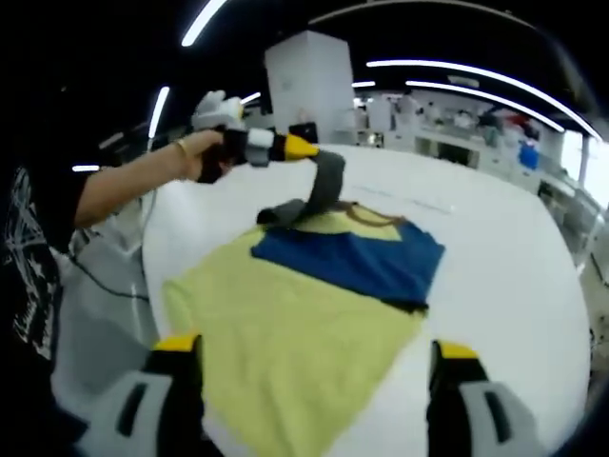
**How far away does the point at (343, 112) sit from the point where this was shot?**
7.5 ft

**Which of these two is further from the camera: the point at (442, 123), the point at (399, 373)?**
The point at (442, 123)

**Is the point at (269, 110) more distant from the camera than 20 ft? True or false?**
False

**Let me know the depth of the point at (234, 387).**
0.5 ft

